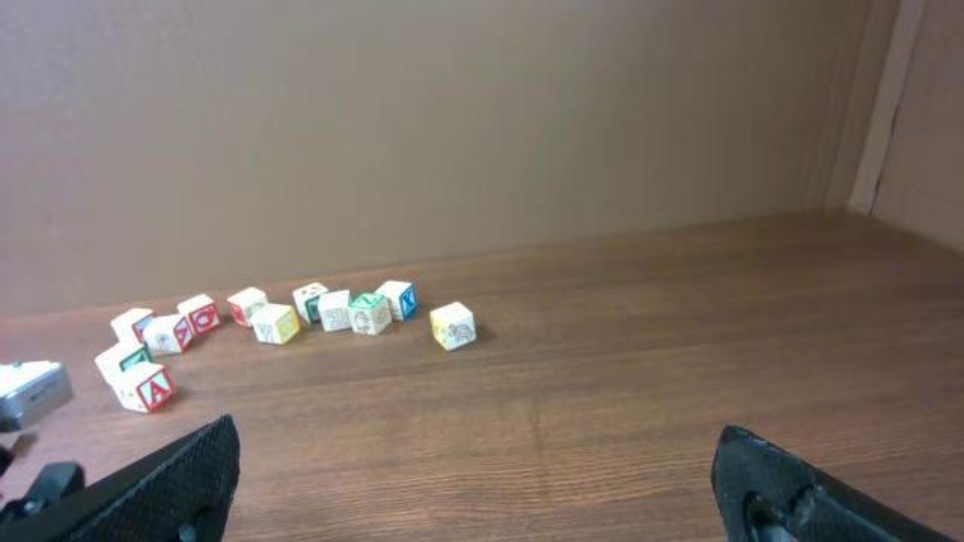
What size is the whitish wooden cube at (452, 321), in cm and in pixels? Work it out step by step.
True size ~ 3.9 cm
Endpoints: (447, 306), (460, 346)
Size in pixels = sqrt((460 - 447)**2 + (346 - 306)**2) = 42 px
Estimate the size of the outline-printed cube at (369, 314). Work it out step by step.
True size ~ 3.9 cm
Endpoints: (369, 294), (369, 333)
Size in pixels = 333 - 294 = 39 px
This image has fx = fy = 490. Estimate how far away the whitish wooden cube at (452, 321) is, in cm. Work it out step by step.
Distance from the camera = focal length * true size / size in pixels = 490 * 3.9 / 42 = 45.5 cm
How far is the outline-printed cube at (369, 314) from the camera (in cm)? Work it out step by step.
Distance from the camera = focal length * true size / size in pixels = 490 * 3.9 / 39 = 49.0 cm
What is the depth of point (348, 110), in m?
0.554
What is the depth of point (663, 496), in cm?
29.0
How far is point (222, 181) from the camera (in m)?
0.576
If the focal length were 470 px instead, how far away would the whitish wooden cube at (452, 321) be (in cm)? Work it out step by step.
Distance from the camera = focal length * true size / size in pixels = 470 * 3.9 / 42 = 43.6 cm
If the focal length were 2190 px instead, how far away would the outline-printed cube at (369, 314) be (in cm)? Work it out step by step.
Distance from the camera = focal length * true size / size in pixels = 2190 * 3.9 / 39 = 219.0 cm
